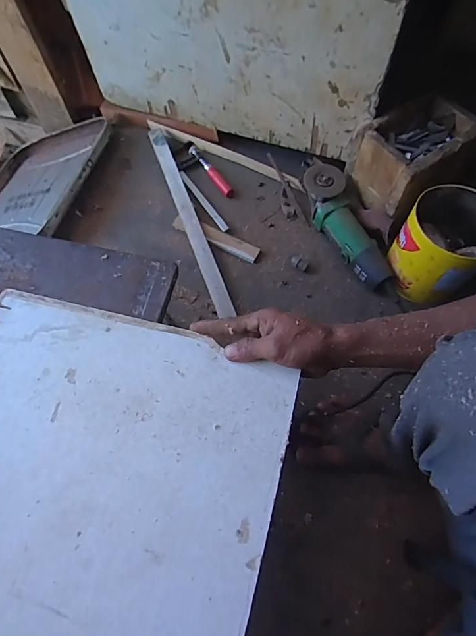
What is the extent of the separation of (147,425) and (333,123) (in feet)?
2.18

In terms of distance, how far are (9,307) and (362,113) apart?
66.7 cm

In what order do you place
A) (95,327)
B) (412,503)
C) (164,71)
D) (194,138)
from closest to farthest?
(95,327) < (412,503) < (164,71) < (194,138)

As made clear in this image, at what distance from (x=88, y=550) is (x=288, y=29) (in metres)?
0.77

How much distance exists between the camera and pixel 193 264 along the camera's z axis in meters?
0.78

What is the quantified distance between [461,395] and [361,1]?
0.61 meters

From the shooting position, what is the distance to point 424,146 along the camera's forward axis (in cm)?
73.6

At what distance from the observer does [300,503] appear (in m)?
0.60

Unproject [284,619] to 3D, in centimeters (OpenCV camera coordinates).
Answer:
(6.4, 41.4, 51.7)

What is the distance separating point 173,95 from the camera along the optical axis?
0.84m

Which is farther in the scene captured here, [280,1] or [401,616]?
[280,1]

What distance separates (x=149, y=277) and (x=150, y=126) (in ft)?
1.88

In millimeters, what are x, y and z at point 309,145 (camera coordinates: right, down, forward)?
(150, -358, 833)

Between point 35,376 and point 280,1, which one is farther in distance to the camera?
point 280,1

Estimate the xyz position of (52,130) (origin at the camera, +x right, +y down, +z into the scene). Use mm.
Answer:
(-464, -466, 1012)

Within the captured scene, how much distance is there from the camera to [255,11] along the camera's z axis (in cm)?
64.5

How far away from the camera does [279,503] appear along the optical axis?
598 mm

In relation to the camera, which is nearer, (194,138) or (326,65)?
(326,65)

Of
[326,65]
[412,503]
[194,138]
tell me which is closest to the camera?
[412,503]

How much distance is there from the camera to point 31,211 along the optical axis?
0.86 meters

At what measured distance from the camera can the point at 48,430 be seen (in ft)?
1.36

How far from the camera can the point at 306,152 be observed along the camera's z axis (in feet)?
2.80

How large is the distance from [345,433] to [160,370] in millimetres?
331
